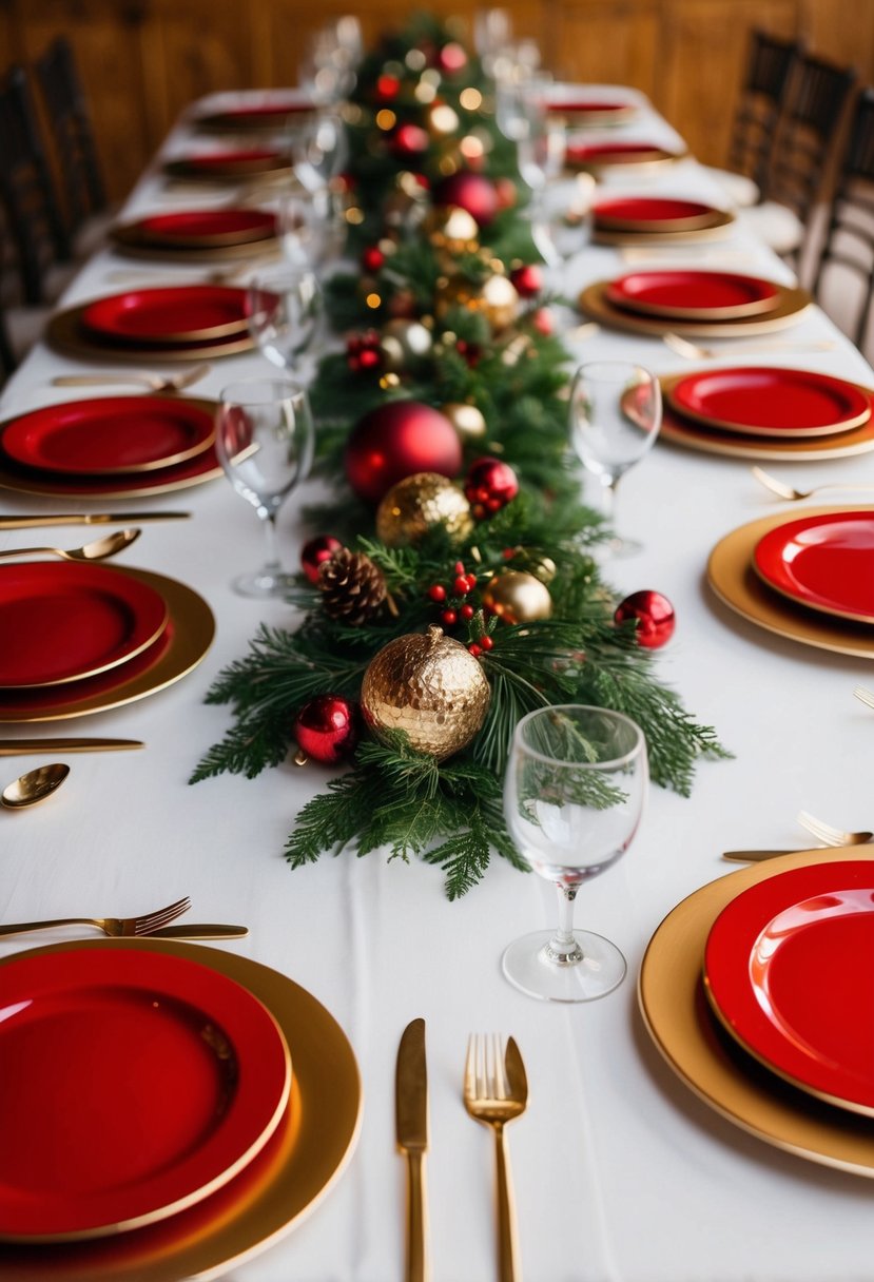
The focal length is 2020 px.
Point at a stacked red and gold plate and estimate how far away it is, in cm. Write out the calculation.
Position in the image: (156, 324)
Edges: (46, 331), (244, 318)
Apparent span = sqrt((244 - 46)^2 + (331 - 318)^2) = 198 px
Real span: about 26.2 cm
Distance from the camera = focal length * real span / apparent span = 2020 * 26.2 / 198 = 267.3 cm
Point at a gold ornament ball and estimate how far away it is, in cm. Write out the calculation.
Position in the image: (426, 693)
Edges: (370, 663), (482, 722)
Apparent span = sqrt((482 - 370)^2 + (722 - 663)^2) = 127 px
Real span: about 10.5 cm
Distance from the camera = focal length * real span / apparent span = 2020 * 10.5 / 127 = 167.0 cm
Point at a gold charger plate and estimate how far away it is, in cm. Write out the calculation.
Position in the image: (700, 330)
Edges: (580, 309), (800, 316)
Apparent span = sqrt((800 - 580)^2 + (316 - 309)^2) = 220 px
Real span: about 29.5 cm
Distance from the camera = focal length * real span / apparent span = 2020 * 29.5 / 220 = 270.9 cm
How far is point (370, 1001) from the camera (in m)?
1.54
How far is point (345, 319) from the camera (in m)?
2.78
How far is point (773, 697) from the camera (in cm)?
182.6
